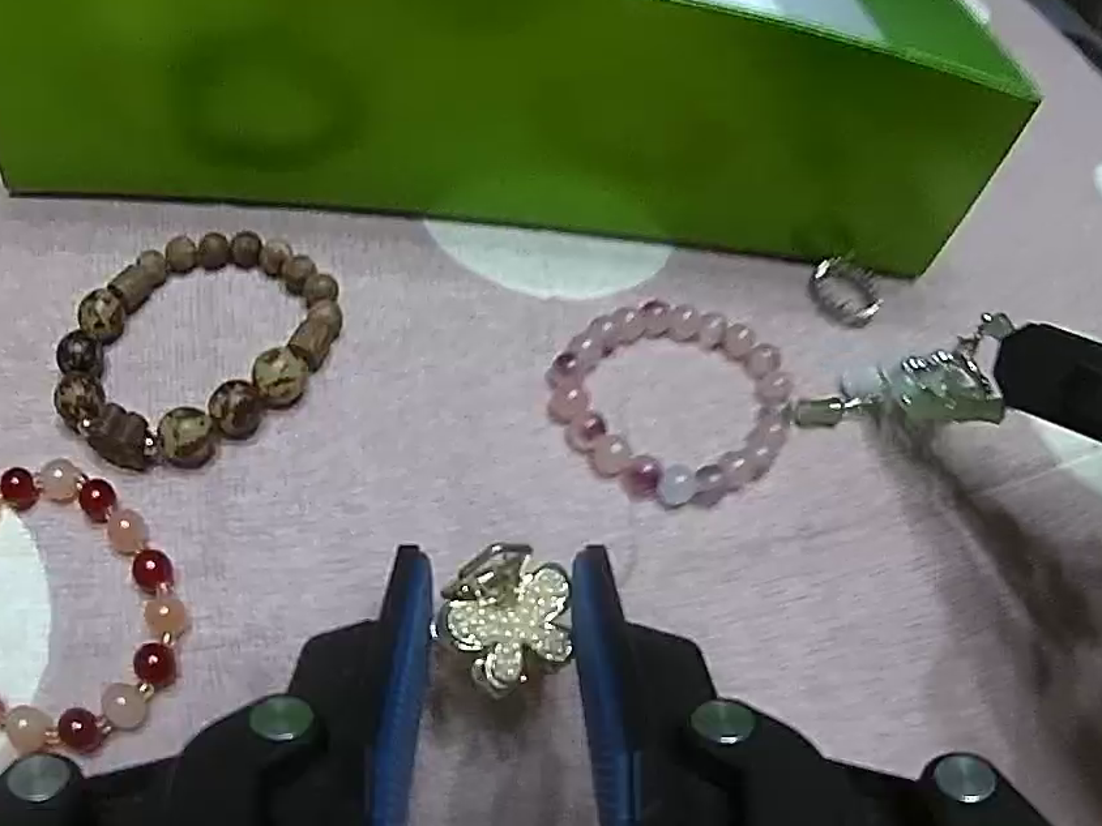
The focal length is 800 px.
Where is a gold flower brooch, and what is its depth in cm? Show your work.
Position in the image: (512, 630)
Edges: (463, 566), (559, 668)
Size in the image = sqrt((559 - 463)**2 + (668 - 566)**2) = 140 px
Real size ~ 2.1 cm
Depth = focal length * real size / size in the image = 800 * 2.1 / 140 = 12.0 cm
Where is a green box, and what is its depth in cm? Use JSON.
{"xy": [499, 99], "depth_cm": 17.5}
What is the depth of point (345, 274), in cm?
19.0
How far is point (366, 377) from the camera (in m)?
0.173
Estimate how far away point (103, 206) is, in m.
0.190
